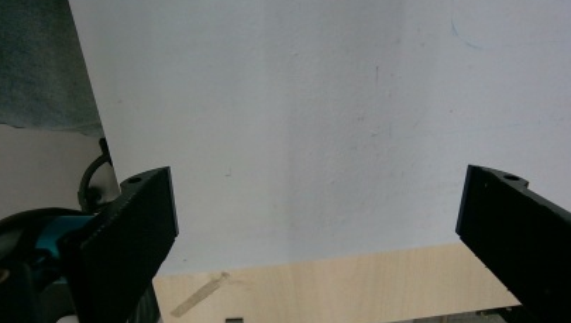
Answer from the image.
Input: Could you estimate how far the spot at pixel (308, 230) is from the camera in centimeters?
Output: Approx. 30.5 centimeters
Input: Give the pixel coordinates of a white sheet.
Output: (288, 117)
